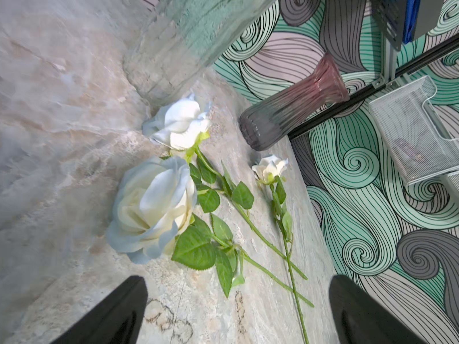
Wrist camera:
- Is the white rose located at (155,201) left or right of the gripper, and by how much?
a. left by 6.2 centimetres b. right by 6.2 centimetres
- a
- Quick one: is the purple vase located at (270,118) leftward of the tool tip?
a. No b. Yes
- a
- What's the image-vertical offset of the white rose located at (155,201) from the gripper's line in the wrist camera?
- up by 0.5 centimetres
